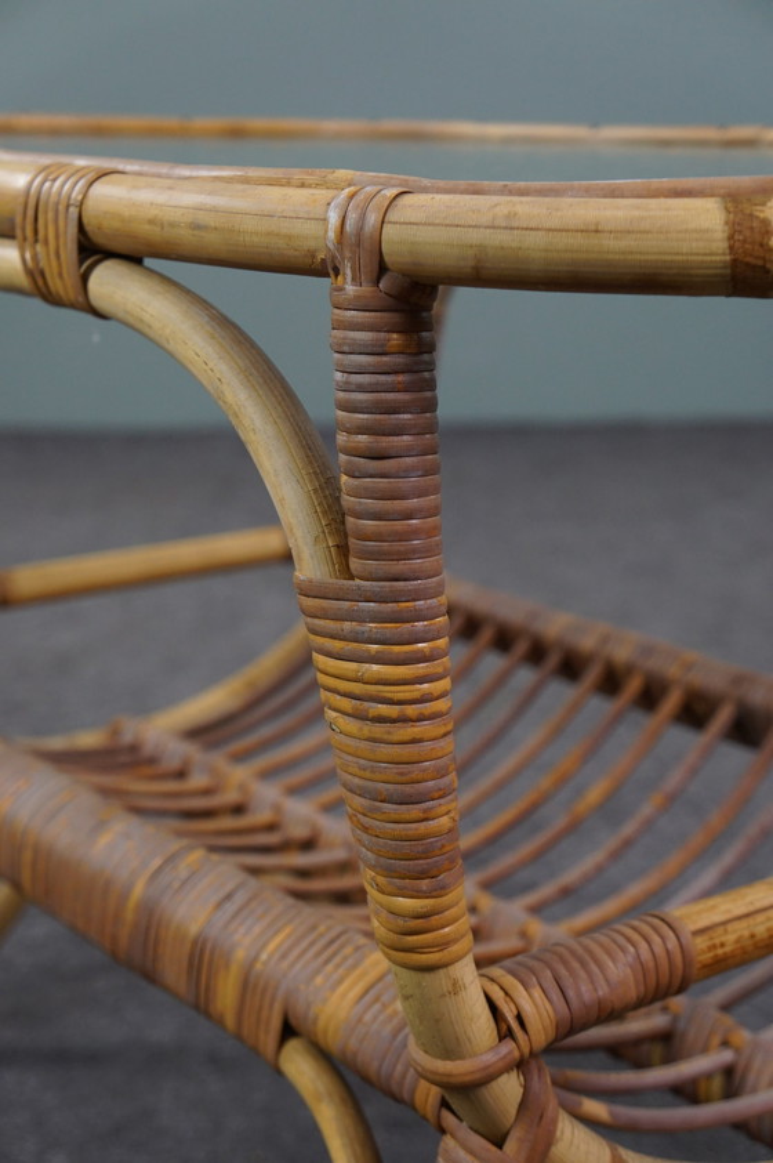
Determine the physical width of the rattan wrapping on joint at (391, 602).
The rattan wrapping on joint at (391, 602) measures 3.8 cm across.
Does the rattan strap at (572, 993) have a width larger than 6.1 cm?
no
Need depth of the rattan strap at (572, 993) from the camera.
Looking through the camera, the rattan strap at (572, 993) is about 63.9 cm away.
Looking at this picture, how long is the rattan wrapping on joint at (391, 602)?
Measured end to end, the rattan wrapping on joint at (391, 602) is approximately 21.3 cm.
